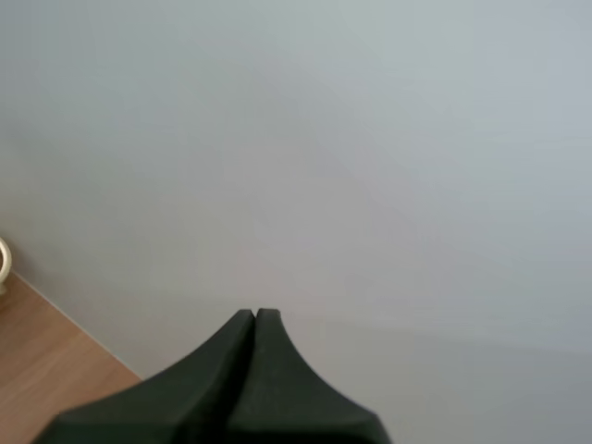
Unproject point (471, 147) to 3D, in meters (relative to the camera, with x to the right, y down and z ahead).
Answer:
(0.142, -0.064, 0.293)

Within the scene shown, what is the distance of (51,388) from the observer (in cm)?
50.7

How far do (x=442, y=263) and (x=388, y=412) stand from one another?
0.705 ft

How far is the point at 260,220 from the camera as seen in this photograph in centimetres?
38.9

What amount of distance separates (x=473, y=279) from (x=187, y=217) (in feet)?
1.029

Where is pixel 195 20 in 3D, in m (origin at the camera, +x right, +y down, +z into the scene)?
(-0.093, -0.187, 0.324)

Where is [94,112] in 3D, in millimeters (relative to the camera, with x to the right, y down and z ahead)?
(-234, -131, 409)

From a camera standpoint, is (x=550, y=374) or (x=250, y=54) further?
(x=550, y=374)

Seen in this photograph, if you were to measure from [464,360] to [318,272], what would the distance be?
0.178m

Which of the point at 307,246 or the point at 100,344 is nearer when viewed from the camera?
the point at 307,246

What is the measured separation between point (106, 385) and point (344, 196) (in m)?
0.483

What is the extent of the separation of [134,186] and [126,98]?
0.102m

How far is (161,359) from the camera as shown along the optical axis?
1.791ft

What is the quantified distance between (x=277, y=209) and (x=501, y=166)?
0.687 ft

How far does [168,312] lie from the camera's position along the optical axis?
0.498 m

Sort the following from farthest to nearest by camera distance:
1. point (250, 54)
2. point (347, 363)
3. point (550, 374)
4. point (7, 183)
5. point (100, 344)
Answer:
point (100, 344)
point (7, 183)
point (347, 363)
point (550, 374)
point (250, 54)

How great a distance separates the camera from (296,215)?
37.1 centimetres

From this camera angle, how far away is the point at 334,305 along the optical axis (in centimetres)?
40.0

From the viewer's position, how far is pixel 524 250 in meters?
0.312

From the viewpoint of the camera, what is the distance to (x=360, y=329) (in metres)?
0.402

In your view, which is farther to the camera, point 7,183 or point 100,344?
point 100,344

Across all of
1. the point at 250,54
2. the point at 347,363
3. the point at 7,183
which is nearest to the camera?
the point at 250,54

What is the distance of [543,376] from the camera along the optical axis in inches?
13.86
